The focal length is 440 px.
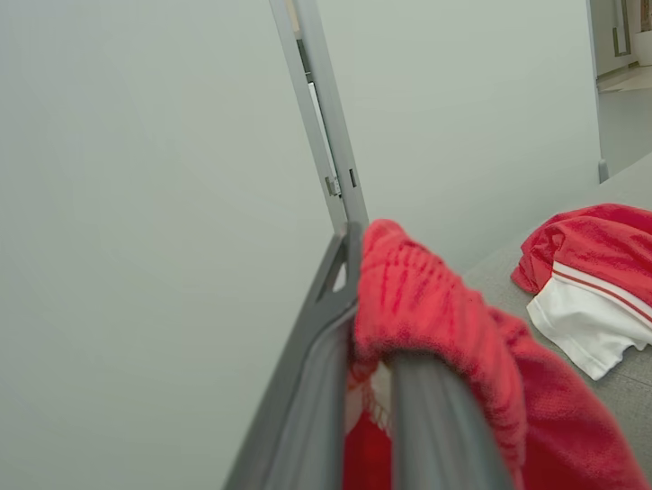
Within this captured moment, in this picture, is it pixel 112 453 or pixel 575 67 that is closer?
pixel 112 453

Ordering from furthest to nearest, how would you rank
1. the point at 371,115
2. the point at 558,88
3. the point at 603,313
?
1. the point at 558,88
2. the point at 371,115
3. the point at 603,313

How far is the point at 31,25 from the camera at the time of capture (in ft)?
1.72

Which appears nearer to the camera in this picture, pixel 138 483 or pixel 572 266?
pixel 572 266

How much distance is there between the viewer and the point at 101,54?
0.57 m

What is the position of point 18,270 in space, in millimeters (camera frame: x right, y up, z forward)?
(-375, -31, 557)

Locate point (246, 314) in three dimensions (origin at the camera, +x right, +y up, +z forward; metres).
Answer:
(-0.126, -0.112, 0.732)

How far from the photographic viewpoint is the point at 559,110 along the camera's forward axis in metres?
1.14

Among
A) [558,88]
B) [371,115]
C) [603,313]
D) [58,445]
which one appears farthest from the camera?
[558,88]

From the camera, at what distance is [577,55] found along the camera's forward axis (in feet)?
3.82

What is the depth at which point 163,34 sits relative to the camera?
60.5 cm

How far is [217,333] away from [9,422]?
276 millimetres

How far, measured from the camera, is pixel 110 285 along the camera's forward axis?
61.7cm

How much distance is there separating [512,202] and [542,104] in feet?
0.92

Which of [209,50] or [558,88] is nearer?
[209,50]

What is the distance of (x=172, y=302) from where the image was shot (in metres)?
0.67

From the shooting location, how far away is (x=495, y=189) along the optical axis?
1.03 metres

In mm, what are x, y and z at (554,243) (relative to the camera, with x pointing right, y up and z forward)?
(267, 1, 499)

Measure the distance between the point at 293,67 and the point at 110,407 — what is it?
580 mm

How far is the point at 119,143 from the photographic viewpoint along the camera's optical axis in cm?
59.7

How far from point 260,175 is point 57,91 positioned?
29.2 centimetres

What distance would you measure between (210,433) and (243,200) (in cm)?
37.1

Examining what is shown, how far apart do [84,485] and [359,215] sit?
582 mm
